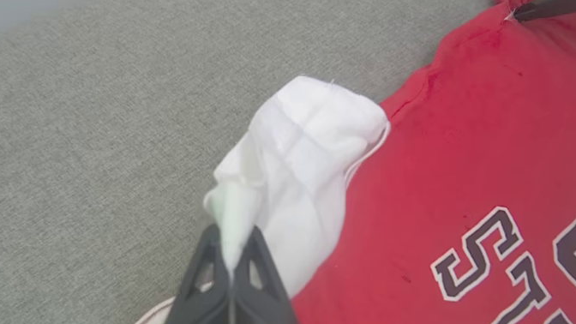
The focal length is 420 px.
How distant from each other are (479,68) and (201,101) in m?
0.199

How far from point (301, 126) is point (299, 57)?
0.142 m

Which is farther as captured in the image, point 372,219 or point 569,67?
point 569,67

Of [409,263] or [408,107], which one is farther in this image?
[408,107]

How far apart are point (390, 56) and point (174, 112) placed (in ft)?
0.514

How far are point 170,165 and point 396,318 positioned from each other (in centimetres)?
14.6

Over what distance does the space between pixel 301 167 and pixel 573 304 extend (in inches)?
7.39

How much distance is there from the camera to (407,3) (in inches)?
13.73

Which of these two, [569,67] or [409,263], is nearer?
[409,263]

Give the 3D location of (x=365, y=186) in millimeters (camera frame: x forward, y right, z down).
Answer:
(247, 44, 14)

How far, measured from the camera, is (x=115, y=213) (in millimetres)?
216

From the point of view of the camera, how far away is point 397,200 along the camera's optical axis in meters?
0.246

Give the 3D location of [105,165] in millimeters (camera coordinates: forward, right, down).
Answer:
(232, -104, 1)

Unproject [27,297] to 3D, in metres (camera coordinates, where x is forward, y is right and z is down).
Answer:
(0.186, -0.126, 0.065)

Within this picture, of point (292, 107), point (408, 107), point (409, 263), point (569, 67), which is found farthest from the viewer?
point (569, 67)

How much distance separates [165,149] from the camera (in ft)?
0.795

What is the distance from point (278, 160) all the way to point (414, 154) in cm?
13.9

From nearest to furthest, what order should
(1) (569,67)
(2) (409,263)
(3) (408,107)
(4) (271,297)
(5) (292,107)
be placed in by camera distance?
(4) (271,297) < (5) (292,107) < (2) (409,263) < (3) (408,107) < (1) (569,67)

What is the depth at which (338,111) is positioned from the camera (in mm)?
178

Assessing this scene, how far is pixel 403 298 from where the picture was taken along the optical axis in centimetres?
21.6

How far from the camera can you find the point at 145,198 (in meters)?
0.223

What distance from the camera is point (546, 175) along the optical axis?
27.6cm

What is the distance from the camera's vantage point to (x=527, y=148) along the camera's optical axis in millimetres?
285
